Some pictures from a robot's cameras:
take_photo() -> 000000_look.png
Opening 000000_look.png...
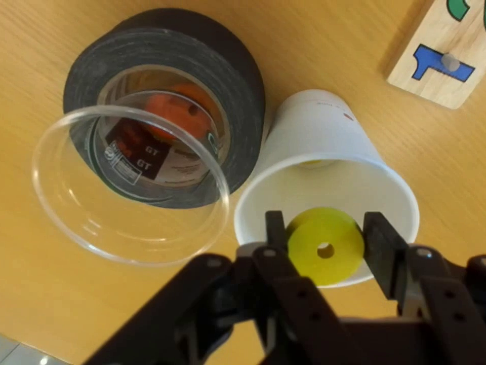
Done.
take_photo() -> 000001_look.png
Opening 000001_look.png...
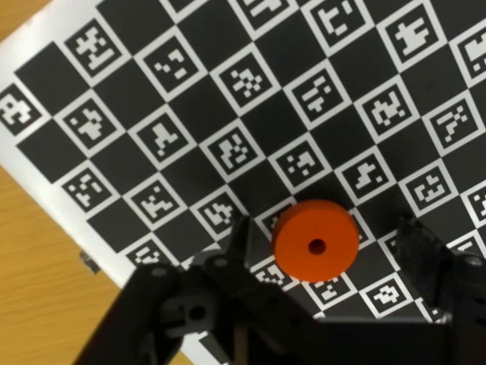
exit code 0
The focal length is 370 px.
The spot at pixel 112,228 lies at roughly 162 millimeters from the camera.
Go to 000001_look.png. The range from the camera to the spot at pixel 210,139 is 148 millimeters.
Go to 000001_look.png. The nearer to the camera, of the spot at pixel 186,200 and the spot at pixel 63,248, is the spot at pixel 186,200.
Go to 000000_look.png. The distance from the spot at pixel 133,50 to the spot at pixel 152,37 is 13 millimeters.
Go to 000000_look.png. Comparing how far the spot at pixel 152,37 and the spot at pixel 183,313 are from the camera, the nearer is the spot at pixel 183,313.
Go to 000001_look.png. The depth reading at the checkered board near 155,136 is 148 millimeters.
